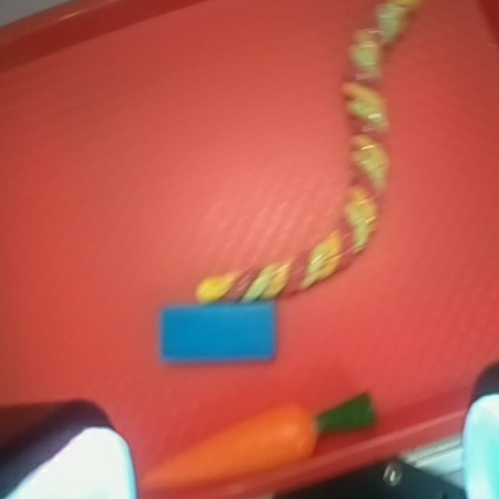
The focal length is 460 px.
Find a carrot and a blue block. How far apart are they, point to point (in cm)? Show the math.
Carrot: at (275, 438), depth: about 23.0 cm
Blue block: at (201, 333), depth: about 24.2 cm
Offset in the image plane: about 6.5 cm
Depth offset = 24.2 - 23.0 = 1.2 cm
Total distance = sqrt(offset in the image plane^2 + depth offset^2) = sqrt(6.5^2 + 1.2^2) = 6.6 cm
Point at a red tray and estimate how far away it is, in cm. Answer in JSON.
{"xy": [138, 141], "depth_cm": 26.5}
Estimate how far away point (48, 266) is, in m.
0.258
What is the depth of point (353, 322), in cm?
25.4
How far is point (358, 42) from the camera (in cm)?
27.0
